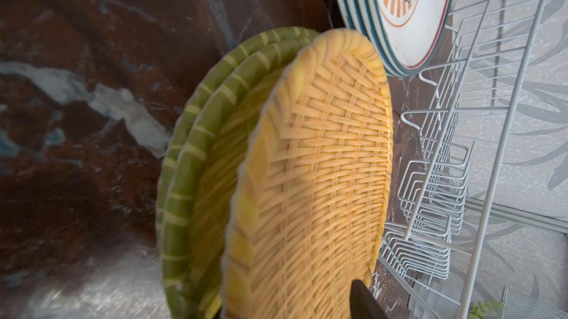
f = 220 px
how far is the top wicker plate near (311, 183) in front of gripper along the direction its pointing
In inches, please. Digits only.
1.6
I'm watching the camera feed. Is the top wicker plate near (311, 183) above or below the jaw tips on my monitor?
Above.
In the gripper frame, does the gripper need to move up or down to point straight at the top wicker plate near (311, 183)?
up
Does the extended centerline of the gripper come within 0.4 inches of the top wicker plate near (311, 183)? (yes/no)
No.
